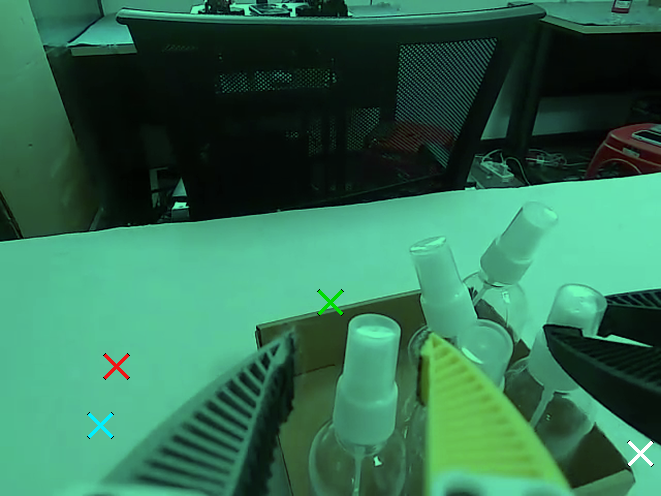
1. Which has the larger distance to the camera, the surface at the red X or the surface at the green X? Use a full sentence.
Measured from the camera, the farther of the surface at the red X and the surface at the green X is the surface at the green X.
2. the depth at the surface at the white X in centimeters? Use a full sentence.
From where the picture was taken, the surface at the white X is about 27.9 cm away.
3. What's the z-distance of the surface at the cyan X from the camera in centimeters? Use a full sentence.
The camera is separated from the surface at the cyan X by 27.9 cm.
